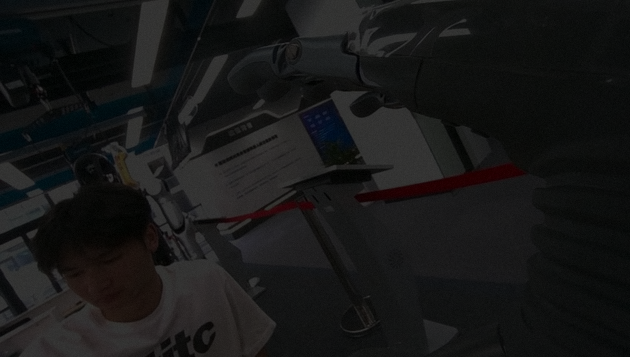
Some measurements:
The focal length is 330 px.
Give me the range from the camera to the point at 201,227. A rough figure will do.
3.3 meters
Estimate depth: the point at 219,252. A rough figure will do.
3.3 meters
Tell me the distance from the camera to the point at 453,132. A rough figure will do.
3.8 meters
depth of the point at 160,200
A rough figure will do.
1.8 meters
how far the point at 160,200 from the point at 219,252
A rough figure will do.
1.7 meters
